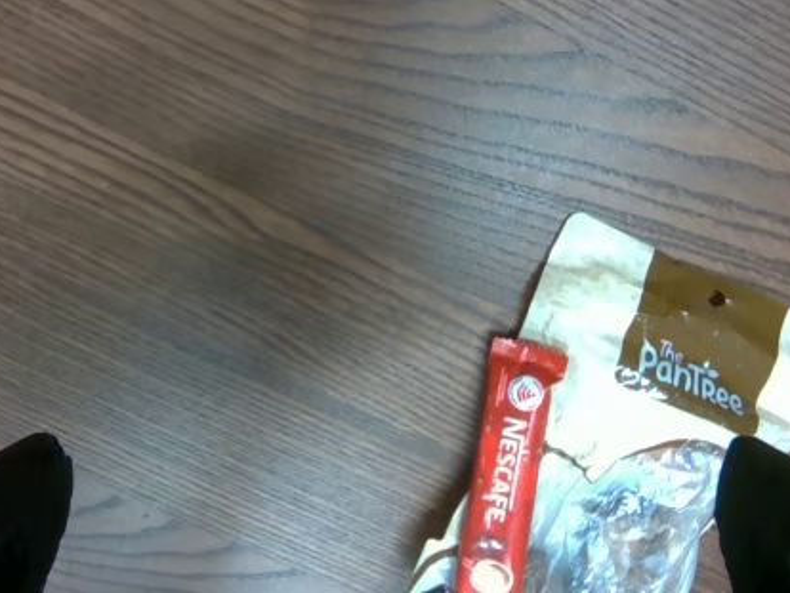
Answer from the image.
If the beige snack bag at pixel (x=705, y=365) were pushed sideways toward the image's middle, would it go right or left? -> left
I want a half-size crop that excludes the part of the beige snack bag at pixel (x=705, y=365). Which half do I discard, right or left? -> right
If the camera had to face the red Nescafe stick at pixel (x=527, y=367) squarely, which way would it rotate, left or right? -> right
